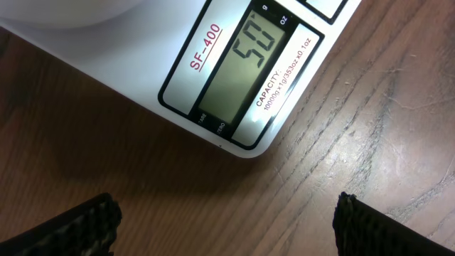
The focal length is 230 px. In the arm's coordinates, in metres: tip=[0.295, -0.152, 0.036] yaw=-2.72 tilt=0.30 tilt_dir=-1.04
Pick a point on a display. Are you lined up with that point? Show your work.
Display: at (259, 36)
Spot straight below the gripper: (229, 170)
Offset right in the picture ≈ 0.014 m
Offset up in the picture ≈ 0.075 m
Picture right, in the arm's axes = (cos(yaw), sin(yaw)) = (cos(-2.72), sin(-2.72)) = (-0.912, -0.409)
Picture up, in the arm's axes = (-sin(yaw), cos(yaw)) = (0.409, -0.912)
Move = offset right * picture right + offset up * picture up = 0.014 * (-0.912, -0.409) + 0.075 * (0.409, -0.912) = (0.018, -0.074) m
Target = tip + move = (0.295, -0.152) + (0.018, -0.074) = (0.313, -0.226) m
Length of the move = sqrt(0.018^2 + (-0.074)^2) = 0.076 m
Lined up (within 0.02 m)? 0.076 >= 0.02, so no
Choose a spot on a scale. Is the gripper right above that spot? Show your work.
Scale: at (214, 60)
Spot straight below the gripper: (229, 170)
Offset right in the picture ≈ -0.008 m
Offset up in the picture ≈ 0.063 m
Picture right, in the arm's axes = (cos(yaw), sin(yaw)) = (cos(-2.72), sin(-2.72)) = (-0.912, -0.409)
Picture up, in the arm's axes = (-sin(yaw), cos(yaw)) = (0.409, -0.912)
Move = offset right * picture right + offset up * picture up = -0.008 * (-0.912, -0.409) + 0.063 * (0.409, -0.912) = (0.033, -0.054) m
Target = tip + move = (0.295, -0.152) + (0.033, -0.054) = (0.328, -0.206) m
Length of the move = sqrt(0.033^2 + (-0.054)^2) = 0.063 m
Lined up (within 0.02 m)? 0.063 >= 0.02, so no
